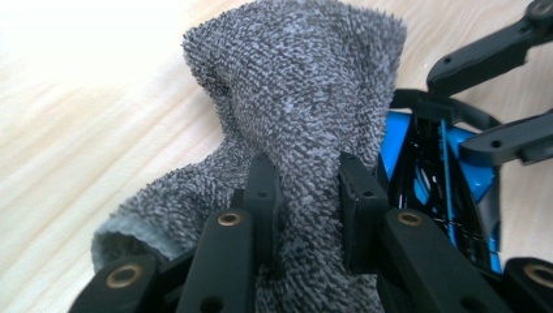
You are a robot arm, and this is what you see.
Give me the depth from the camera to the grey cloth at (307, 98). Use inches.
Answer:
3.4 inches
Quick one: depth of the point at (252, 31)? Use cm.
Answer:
9.2 centimeters
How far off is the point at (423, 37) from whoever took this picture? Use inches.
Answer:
7.4 inches
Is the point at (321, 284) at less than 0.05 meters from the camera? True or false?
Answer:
false
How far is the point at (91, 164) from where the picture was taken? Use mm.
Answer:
133 millimeters
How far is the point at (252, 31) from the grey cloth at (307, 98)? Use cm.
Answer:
3.0 centimeters
